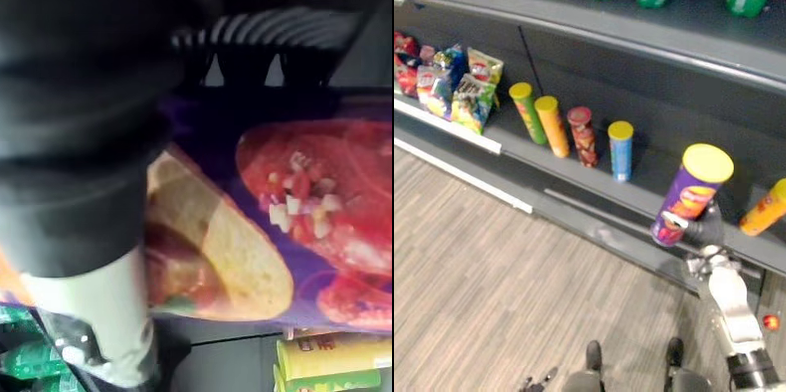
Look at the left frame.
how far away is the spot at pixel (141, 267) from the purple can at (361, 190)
approx 55 mm
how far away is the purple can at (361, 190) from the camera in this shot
71 mm.
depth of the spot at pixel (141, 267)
Maybe 71 mm.
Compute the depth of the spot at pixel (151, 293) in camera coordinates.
Maybe 81 mm.
